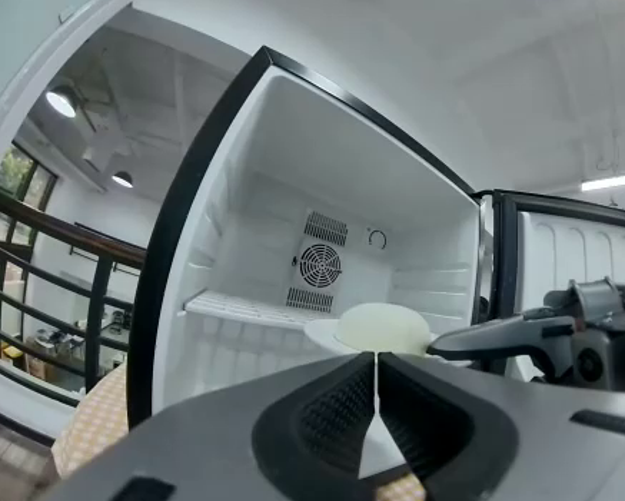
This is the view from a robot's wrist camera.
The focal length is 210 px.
- estimated 3D distance, the surface at (x=429, y=106) to the surface at (x=466, y=279): 232.0 cm
- the surface at (x=426, y=191) distance from the surface at (x=258, y=93): 26.9 cm
- depth at the surface at (x=539, y=278): 20.8 cm
- the surface at (x=258, y=93) depth from viewpoint: 18.2 cm
- measured depth of the surface at (x=429, y=106): 175.4 cm
- the surface at (x=426, y=191) camera range: 30.3 cm
